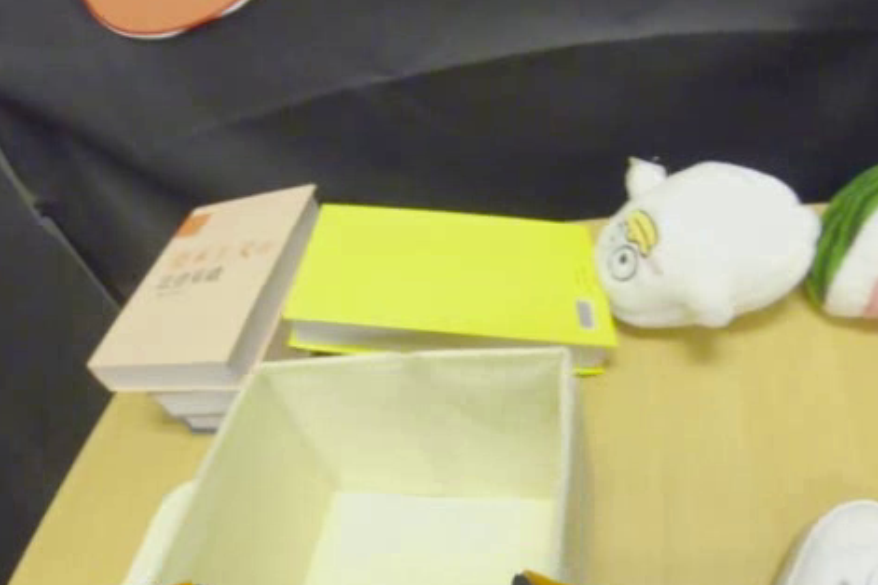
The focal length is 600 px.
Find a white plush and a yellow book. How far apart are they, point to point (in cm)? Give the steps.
White plush: at (709, 239), depth ≈ 39.8 cm
Yellow book: at (420, 276), depth ≈ 49.5 cm
Difference across the image ≈ 22.0 cm
Depth difference = 49.5 - 39.8 = 9.7 cm
Distance = sqrt(difference across the image^2 + depth difference^2) = sqrt(22.0^2 + 9.7^2) = 24.0 cm
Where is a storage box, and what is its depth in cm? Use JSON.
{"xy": [370, 509], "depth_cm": 43.5}
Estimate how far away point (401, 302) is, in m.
0.47
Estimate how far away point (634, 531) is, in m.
0.36
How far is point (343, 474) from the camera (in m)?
0.43
